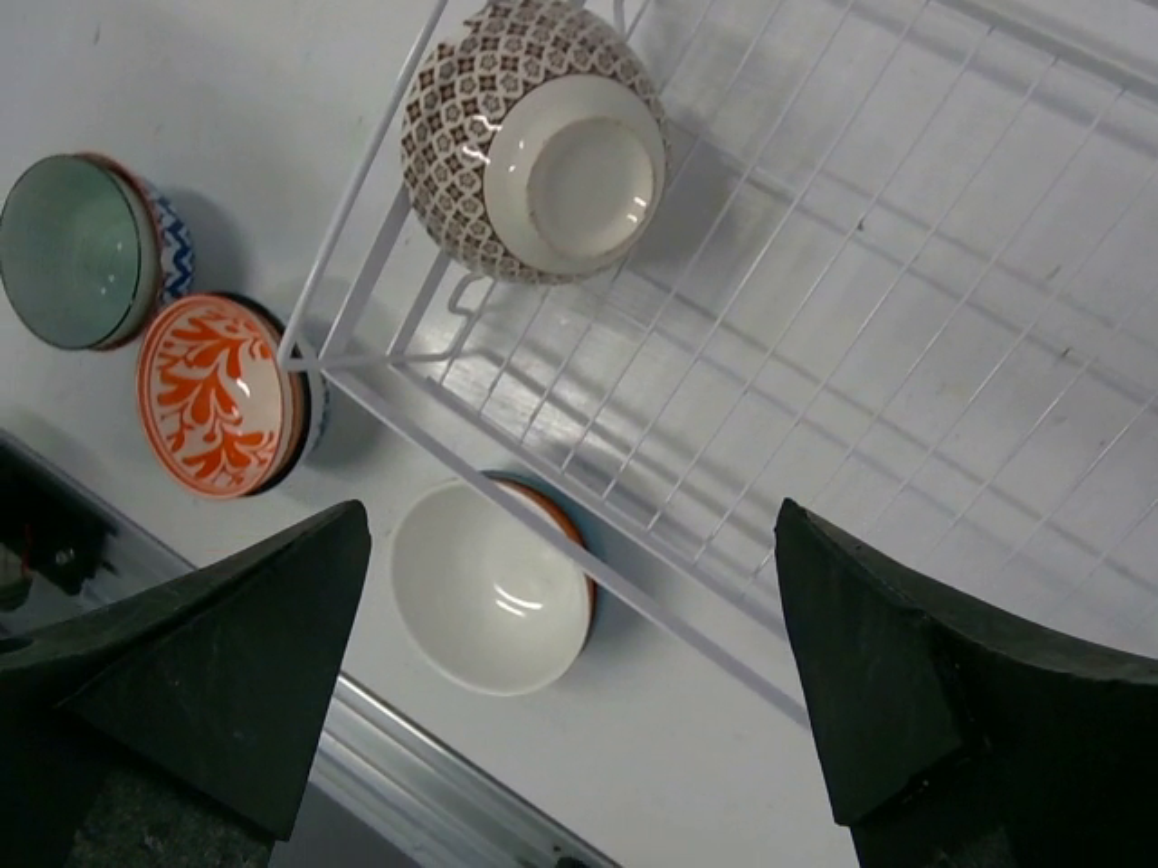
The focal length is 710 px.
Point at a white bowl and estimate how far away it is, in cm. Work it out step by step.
Pixel: (491, 588)
Endpoints: (394, 533), (570, 664)
Apparent size = sqrt((570 - 394)^2 + (664 - 533)^2) = 219 px
Actual size ≈ 11.5 cm
Depth = focal length * actual size / apparent size = 710 * 11.5 / 219 = 37.3 cm
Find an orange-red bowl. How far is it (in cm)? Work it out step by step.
Pixel: (214, 393)
Endpoints: (222, 293), (222, 498)
Apparent size = 498 - 293 = 205 px
Actual size ≈ 11.5 cm
Depth = focal length * actual size / apparent size = 710 * 11.5 / 205 = 39.8 cm
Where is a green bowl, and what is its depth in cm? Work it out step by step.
Pixel: (73, 250)
Endpoints: (81, 154), (81, 349)
Apparent size = 349 - 154 = 195 px
Actual size ≈ 11.3 cm
Depth = focal length * actual size / apparent size = 710 * 11.3 / 195 = 41.1 cm
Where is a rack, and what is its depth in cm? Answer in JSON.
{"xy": [869, 308], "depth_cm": 34.1}
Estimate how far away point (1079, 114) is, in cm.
30.3
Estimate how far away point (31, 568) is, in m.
0.559
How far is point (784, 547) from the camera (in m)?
0.140
